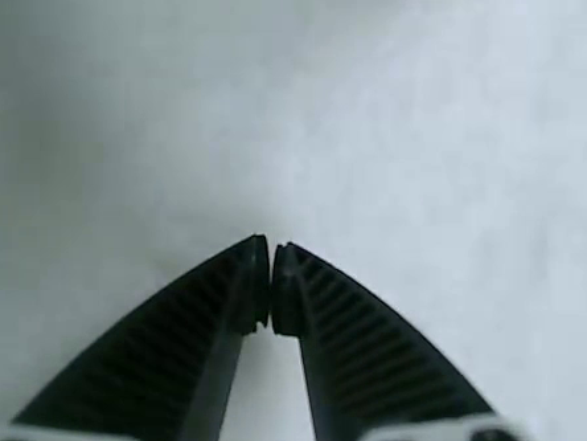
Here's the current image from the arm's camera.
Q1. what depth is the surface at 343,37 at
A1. 15.5 centimeters

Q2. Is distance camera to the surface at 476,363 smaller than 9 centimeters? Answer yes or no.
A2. no

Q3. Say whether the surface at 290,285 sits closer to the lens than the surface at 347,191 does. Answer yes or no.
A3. yes

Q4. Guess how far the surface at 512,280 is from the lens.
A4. 15.8 centimeters

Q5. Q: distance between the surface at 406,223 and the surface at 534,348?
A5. 4.7 centimeters

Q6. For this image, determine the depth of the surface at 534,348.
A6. 15.8 centimeters

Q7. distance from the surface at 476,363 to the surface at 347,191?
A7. 5.6 centimeters

